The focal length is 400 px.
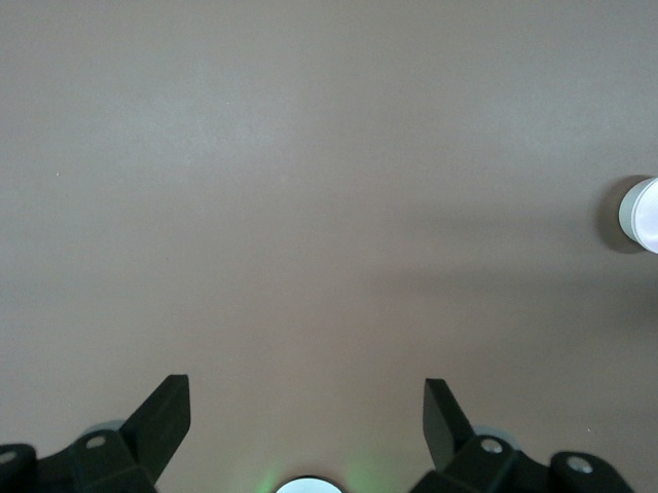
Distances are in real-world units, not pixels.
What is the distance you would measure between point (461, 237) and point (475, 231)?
0.93 inches

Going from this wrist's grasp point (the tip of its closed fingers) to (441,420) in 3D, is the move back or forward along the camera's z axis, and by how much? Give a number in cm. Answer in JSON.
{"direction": "back", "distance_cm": 3.9}

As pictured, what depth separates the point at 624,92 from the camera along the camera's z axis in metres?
0.569

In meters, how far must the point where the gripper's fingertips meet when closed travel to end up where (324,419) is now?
0.556

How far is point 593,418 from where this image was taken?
661 mm

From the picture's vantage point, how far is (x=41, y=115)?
0.588 meters

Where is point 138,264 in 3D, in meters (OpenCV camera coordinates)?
(-0.308, 0.021, 0.629)

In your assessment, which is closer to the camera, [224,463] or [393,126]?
[393,126]

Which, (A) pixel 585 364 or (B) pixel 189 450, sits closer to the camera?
(A) pixel 585 364

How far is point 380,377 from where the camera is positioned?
0.657 meters

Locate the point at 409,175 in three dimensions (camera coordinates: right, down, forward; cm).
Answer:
(11.6, -11.3, 59.6)

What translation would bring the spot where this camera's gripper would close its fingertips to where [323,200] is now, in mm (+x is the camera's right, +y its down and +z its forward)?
(-3, -138, 441)

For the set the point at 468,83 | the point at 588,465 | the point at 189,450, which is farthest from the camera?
the point at 189,450

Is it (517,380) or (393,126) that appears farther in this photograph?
(517,380)

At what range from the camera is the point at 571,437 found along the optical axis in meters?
0.668

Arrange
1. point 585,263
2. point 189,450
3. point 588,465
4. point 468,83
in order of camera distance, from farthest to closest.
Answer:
point 189,450, point 585,263, point 468,83, point 588,465

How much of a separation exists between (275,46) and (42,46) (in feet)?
1.100

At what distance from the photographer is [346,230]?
613 millimetres

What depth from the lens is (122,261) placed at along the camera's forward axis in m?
0.628

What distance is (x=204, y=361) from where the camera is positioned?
2.159ft

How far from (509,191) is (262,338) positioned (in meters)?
0.448

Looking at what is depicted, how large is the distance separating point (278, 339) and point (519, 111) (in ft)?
1.660

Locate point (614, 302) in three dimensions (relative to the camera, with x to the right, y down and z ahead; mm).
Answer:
(447, 82, 626)

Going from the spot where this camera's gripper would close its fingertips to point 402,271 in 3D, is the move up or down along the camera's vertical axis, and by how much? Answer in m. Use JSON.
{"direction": "up", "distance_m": 0.030}

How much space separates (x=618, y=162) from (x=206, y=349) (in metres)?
0.701

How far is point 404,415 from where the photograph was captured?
668mm

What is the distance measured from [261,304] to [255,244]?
97 millimetres
